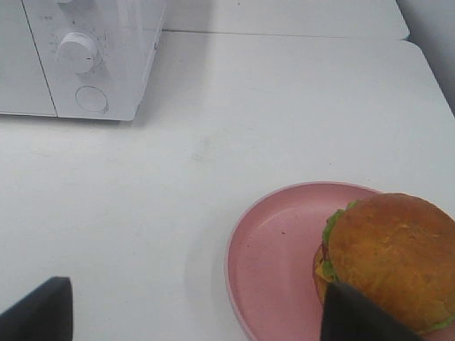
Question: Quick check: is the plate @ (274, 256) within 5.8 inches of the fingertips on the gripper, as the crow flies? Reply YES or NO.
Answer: NO.

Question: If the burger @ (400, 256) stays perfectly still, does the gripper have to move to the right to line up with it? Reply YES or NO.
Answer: YES.

